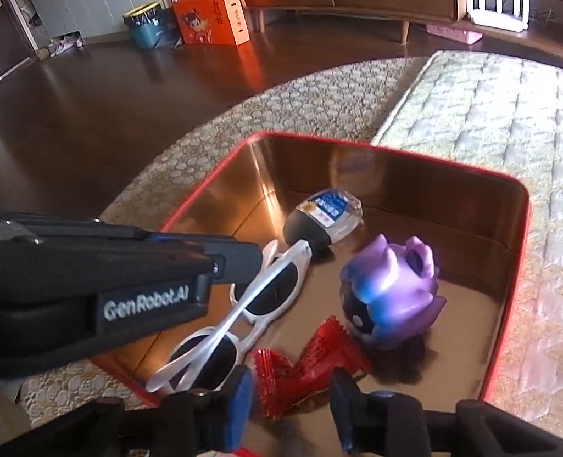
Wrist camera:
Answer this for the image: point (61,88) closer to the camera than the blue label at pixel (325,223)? no
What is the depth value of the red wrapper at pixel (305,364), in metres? 0.186 m
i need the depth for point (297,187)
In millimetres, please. 296 mm
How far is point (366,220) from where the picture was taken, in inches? 10.6 in
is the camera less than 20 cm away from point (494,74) no
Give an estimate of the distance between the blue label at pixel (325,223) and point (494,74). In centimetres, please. 28.7 cm
